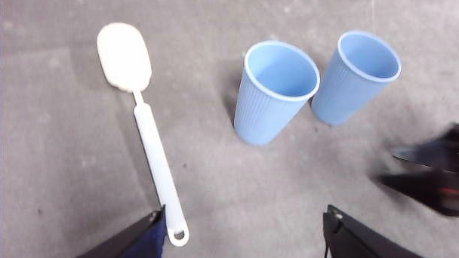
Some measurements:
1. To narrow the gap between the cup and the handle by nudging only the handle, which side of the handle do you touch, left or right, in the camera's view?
left
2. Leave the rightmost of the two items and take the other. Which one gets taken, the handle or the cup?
the handle
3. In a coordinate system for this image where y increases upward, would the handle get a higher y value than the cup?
no
